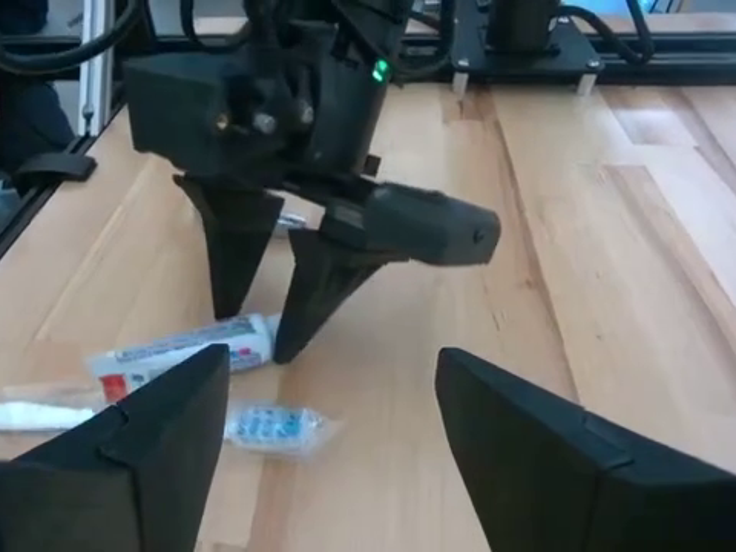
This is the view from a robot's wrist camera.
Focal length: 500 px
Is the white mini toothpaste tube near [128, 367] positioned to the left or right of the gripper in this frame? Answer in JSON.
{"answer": "left"}
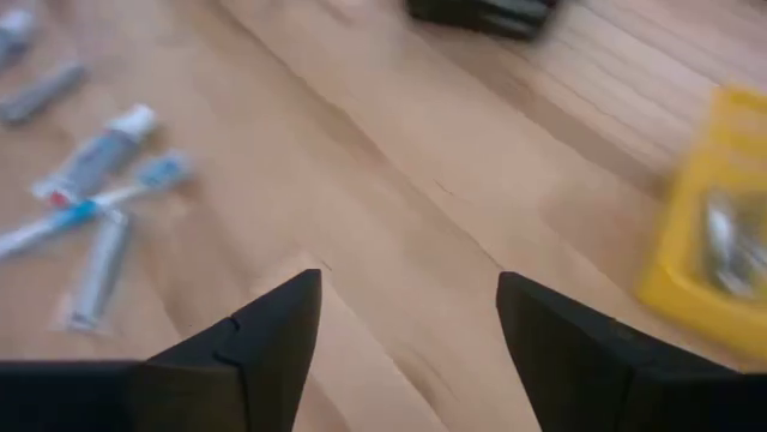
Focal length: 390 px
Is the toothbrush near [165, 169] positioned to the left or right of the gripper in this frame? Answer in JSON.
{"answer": "left"}
